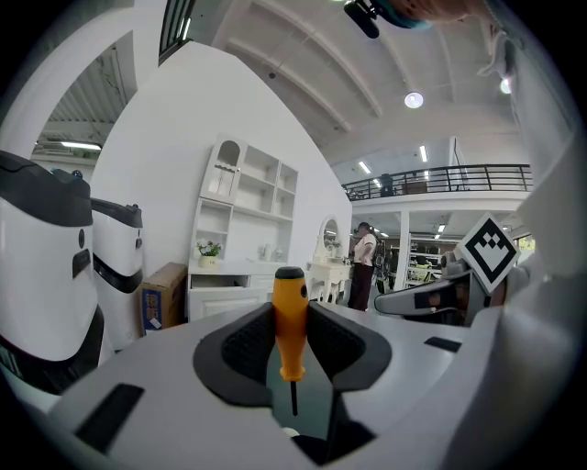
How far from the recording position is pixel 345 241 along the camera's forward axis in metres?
2.77

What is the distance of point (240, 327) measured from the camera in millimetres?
68

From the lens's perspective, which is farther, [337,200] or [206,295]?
[337,200]

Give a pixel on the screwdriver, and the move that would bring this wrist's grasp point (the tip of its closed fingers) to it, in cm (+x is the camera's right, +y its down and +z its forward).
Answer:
[289,318], offset (-1.0, 0.9, -1.4)

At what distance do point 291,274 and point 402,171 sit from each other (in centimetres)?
589.3

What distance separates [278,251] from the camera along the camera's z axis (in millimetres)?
1552

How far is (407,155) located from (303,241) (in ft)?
16.57

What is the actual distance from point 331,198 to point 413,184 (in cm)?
350.6

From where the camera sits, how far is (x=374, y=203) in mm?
4286

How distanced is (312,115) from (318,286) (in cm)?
525.0

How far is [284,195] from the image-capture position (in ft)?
5.35

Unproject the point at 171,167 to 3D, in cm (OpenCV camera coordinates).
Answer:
(-110.3, -62.2, 95.3)

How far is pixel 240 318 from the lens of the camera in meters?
0.08

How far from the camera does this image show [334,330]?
0.241 ft

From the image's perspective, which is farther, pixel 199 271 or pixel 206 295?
pixel 199 271

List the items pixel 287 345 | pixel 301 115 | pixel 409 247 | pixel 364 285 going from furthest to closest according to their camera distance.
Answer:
pixel 301 115
pixel 409 247
pixel 364 285
pixel 287 345

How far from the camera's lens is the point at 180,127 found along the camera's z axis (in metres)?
0.94

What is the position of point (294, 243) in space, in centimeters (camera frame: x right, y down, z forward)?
(4.2, 11.4, 192.4)
